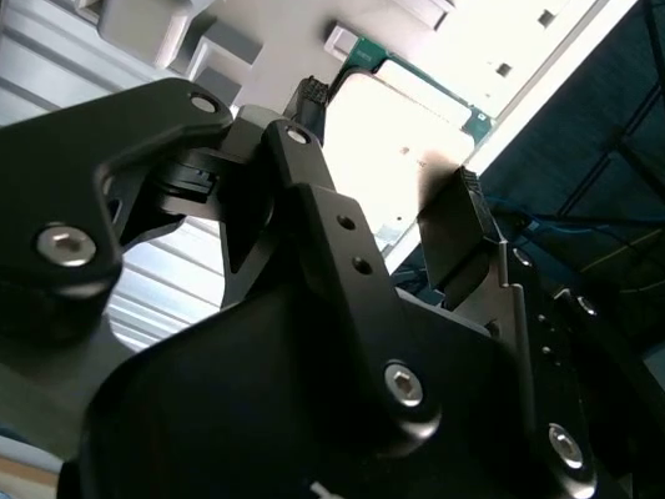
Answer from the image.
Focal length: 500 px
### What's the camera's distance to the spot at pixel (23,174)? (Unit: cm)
Looks like 7.0 cm.

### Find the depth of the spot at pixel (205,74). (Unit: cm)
That's 32.7 cm.

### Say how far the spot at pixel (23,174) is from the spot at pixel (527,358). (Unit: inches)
~3.4 in

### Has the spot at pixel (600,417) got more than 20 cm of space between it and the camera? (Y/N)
N

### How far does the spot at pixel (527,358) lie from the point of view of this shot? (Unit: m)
It's about 0.088 m away.

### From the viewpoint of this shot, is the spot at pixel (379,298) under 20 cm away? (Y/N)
Y

